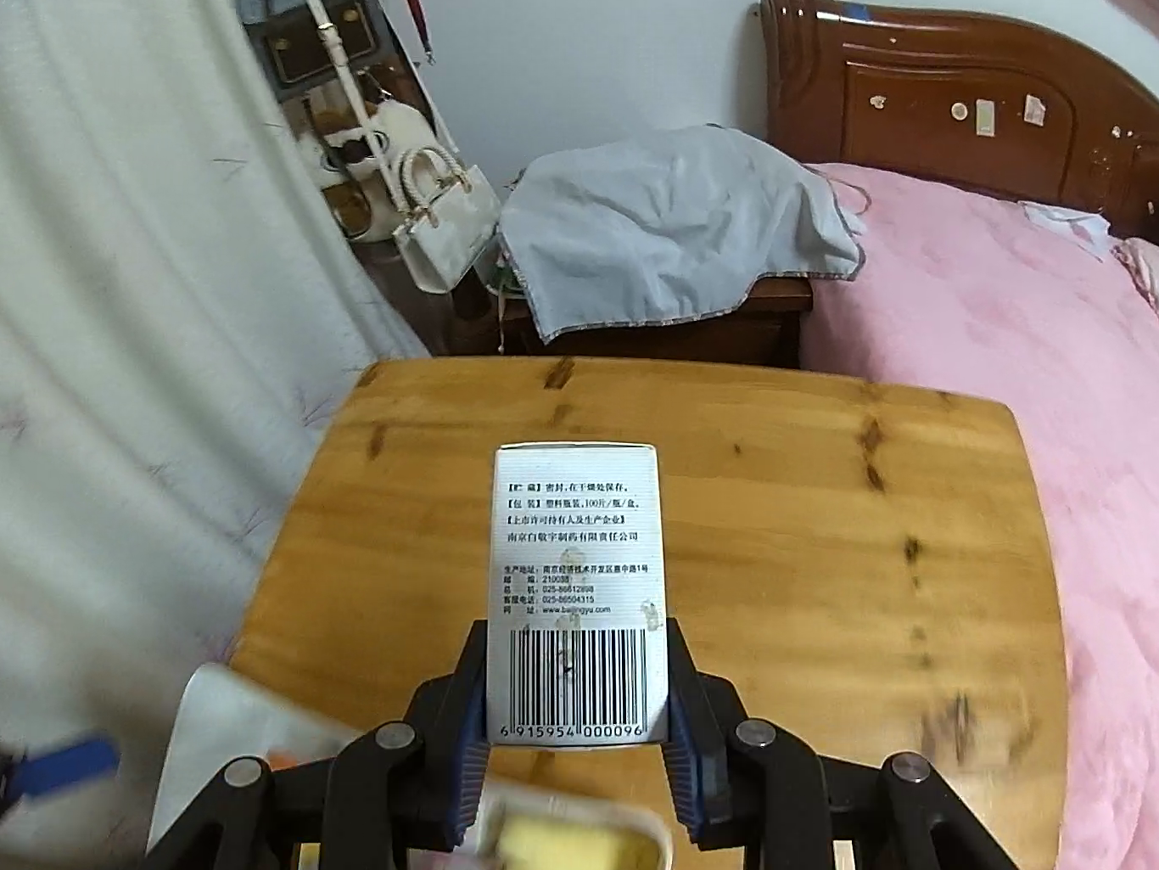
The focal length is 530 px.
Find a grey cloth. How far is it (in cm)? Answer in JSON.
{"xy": [660, 227], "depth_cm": 68.5}
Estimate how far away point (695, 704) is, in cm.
8.7
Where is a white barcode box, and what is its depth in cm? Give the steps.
Position in the image: (575, 557)
Edge pixels: (576, 443), (576, 747)
Size in pixels = 747 − 443 = 304 px
Real size ≈ 6.2 cm
Depth = focal length × real size ÷ size in pixels = 530 × 6.2 ÷ 304 = 10.8 cm
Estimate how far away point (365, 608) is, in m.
0.364
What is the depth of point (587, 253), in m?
0.688
